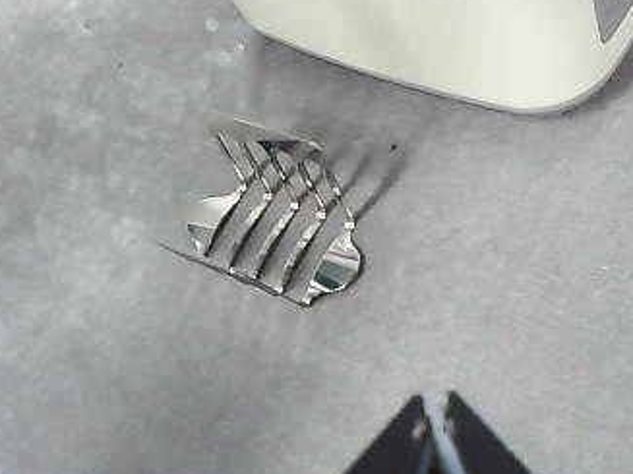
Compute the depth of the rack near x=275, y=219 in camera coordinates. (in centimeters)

around 50.2 centimeters

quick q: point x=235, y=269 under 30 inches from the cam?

yes

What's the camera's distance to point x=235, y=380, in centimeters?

around 46.5 centimeters

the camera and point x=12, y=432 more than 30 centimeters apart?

yes

